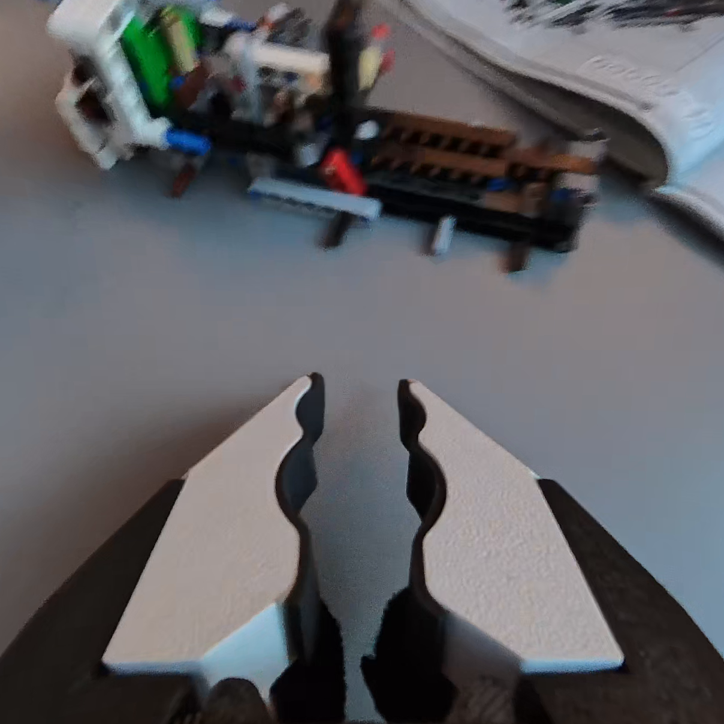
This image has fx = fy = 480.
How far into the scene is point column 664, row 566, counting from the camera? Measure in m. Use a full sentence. Relative to the camera, point column 664, row 566 sits at a depth of 0.144 meters.
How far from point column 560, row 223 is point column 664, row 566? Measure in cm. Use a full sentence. The vector from point column 664, row 566 to point column 560, row 223 has a length of 13.2 centimeters.
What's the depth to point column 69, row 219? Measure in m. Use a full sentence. Point column 69, row 219 appears at a camera distance of 0.218 meters.
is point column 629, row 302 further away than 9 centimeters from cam yes
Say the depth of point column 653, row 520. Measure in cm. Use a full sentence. The depth of point column 653, row 520 is 15.1 centimeters.
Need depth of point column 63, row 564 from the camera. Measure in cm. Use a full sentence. Point column 63, row 564 appears at a camera distance of 14.9 centimeters.
